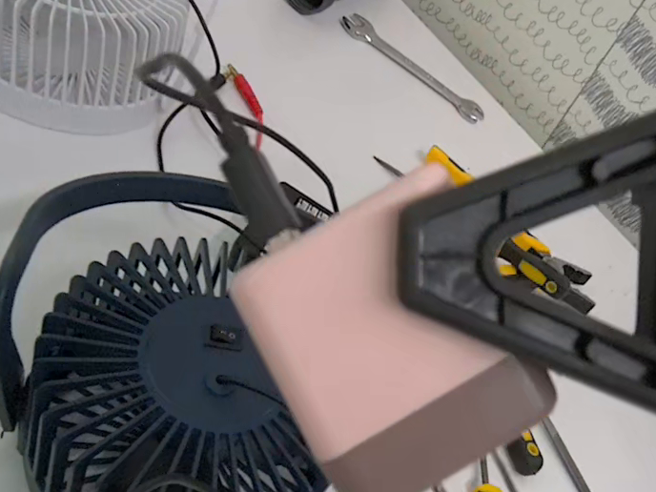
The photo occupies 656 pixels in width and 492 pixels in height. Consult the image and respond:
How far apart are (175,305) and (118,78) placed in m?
0.179

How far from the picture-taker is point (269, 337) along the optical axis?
0.355ft

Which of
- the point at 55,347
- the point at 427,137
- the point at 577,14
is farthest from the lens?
the point at 577,14

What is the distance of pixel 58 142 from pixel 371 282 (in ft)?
1.118

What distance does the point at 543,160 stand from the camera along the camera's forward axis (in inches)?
3.90

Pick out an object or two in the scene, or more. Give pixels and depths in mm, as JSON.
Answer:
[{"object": "pink adapter block", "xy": [369, 352], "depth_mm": 104}, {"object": "dark blue desk fan", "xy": [159, 412], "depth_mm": 246}]

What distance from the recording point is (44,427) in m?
0.241

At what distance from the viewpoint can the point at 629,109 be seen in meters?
0.587

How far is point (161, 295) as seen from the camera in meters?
0.277

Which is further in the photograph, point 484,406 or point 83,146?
point 83,146

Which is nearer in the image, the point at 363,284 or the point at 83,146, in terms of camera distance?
the point at 363,284

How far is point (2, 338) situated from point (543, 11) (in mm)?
563

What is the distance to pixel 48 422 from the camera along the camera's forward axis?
0.242 m

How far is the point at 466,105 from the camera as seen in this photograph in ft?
2.008

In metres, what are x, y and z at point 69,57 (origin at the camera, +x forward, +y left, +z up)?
(0.391, 0.132, 0.090)

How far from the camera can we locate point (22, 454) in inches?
10.95

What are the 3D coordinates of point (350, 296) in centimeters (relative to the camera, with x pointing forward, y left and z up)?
(10.5, -0.4, -0.8)

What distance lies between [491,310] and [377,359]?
0.020 metres
